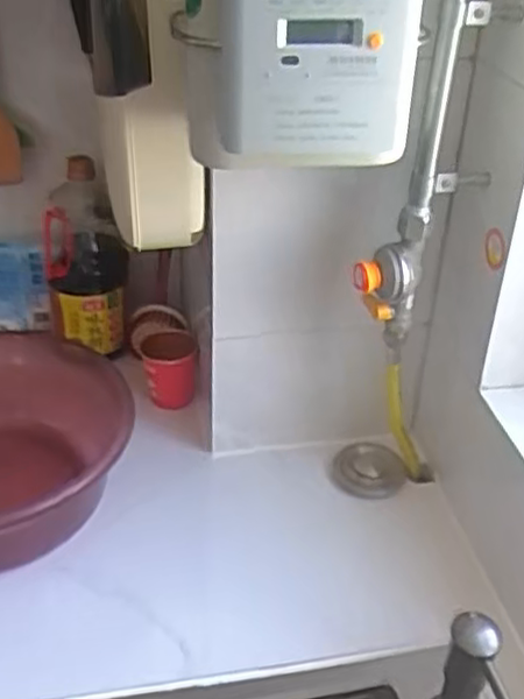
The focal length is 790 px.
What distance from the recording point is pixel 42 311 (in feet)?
3.774

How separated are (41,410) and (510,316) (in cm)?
55.5

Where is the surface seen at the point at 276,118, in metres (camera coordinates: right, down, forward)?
(0.010, -0.164, 0.552)

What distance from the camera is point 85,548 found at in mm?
936

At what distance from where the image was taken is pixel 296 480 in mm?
960

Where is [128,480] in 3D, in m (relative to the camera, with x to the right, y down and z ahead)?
(-0.157, 0.154, 0.955)

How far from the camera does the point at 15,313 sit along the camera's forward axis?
1161 mm

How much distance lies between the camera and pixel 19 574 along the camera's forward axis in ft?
2.660

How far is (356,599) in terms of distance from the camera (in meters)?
0.943

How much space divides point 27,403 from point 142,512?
19.1 cm

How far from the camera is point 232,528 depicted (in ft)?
3.167

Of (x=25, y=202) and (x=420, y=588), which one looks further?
(x=25, y=202)

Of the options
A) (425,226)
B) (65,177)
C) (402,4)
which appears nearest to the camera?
(402,4)

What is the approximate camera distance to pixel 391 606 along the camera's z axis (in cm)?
93.2

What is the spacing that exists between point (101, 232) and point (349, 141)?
59.6cm

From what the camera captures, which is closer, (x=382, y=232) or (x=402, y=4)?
(x=402, y=4)

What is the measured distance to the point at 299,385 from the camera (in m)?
0.938

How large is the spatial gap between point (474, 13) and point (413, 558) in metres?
0.593

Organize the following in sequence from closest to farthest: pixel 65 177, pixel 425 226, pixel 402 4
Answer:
pixel 402 4, pixel 425 226, pixel 65 177

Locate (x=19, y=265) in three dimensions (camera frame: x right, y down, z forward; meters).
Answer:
(-0.342, -0.119, 1.118)

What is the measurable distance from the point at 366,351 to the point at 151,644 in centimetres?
39.0

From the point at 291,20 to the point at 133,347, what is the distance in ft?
2.017
